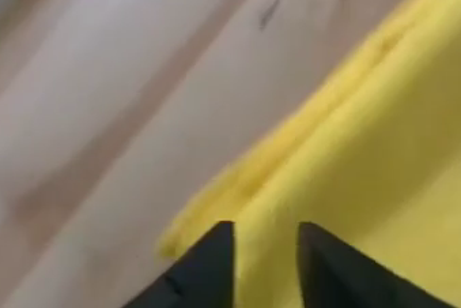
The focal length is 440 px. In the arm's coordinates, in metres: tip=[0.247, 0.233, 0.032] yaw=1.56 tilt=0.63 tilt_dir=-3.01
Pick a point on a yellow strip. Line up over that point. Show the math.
Yellow strip: at (263, 280)
Spot straight below the gripper: (275, 249)
Error right in the picture ≈ -0.004 m
Error up in the picture ≈ -0.008 m
Picture right, in the arm's axes = (cos(yaw), sin(yaw)) = (cos(1.56), sin(1.56)) = (0.011, 1.000)
Picture up, in the arm's axes = (-sin(yaw), cos(yaw)) = (-1.000, 0.011)
Move = error right * picture right + error up * picture up = -0.004 * (0.011, 1.000) + (-0.008) * (-1.000, 0.011) = (0.008, -0.004) m
Target = tip + move = (0.247, 0.233) + (0.008, -0.004) = (0.255, 0.229) m
Length of the move = sqrt(0.008^2 + (-0.004)^2) = 0.009 m
Lined up to begin with (within 0.02 m)? 0.009 < 0.02, so yes
